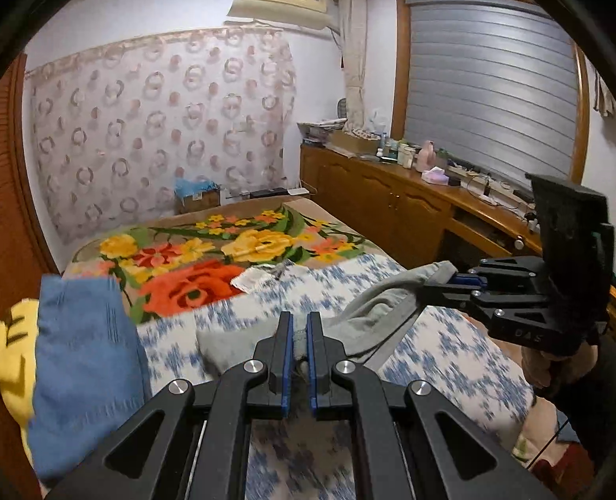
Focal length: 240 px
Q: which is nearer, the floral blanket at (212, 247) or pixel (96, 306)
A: pixel (96, 306)
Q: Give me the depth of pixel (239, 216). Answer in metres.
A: 1.29
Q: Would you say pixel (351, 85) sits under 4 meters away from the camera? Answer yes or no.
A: yes
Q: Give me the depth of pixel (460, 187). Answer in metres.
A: 1.38
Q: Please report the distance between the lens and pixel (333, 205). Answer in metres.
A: 2.02
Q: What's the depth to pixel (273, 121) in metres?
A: 1.89
